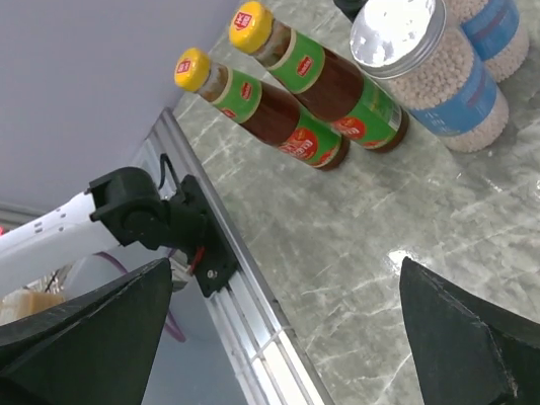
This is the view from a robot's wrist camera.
<question>left/right distance from the fingertips to the sauce bottle at pixel <322, 79></question>
<answer>Right: 2.3 centimetres</answer>
<question>Project the fingertip-to-sauce bottle at pixel <322, 79> vector onto the approach axis: how long is it?</question>
<answer>19.1 centimetres</answer>
<question>How far away from the fingertips is the yellow cap at pixel <250, 28>?</question>
<answer>18.1 centimetres</answer>
